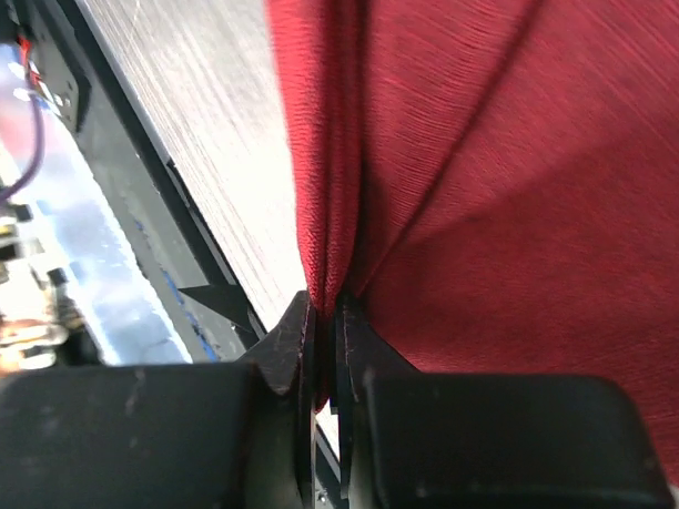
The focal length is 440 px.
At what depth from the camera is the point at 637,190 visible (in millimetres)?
88

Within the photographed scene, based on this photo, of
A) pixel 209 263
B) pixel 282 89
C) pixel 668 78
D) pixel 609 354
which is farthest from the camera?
pixel 209 263

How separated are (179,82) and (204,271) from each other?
12.0cm

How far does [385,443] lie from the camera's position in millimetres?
35

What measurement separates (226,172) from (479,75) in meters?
0.143

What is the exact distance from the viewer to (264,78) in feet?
0.540

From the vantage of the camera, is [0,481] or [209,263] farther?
[209,263]

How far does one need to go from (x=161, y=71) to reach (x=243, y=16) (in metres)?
0.083

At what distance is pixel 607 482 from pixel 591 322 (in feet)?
0.285

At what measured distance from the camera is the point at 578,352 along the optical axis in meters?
0.110

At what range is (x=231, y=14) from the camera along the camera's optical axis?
0.536 ft

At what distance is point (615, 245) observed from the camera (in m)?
0.095

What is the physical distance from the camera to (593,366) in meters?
0.109

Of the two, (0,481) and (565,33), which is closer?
(0,481)

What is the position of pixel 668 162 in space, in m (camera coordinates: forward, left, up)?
(0.083, -0.063, 0.018)

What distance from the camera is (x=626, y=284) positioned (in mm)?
96

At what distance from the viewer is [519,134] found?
0.100 metres

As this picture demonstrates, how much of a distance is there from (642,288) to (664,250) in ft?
0.033

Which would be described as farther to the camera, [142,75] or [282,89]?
[142,75]

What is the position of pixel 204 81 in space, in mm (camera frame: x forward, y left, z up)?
(195, 61, 78)

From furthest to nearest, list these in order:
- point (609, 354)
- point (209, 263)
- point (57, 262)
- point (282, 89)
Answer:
point (57, 262) → point (209, 263) → point (282, 89) → point (609, 354)

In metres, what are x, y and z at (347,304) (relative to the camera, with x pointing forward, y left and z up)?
(0.125, -0.002, -0.014)

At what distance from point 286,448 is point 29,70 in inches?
16.61
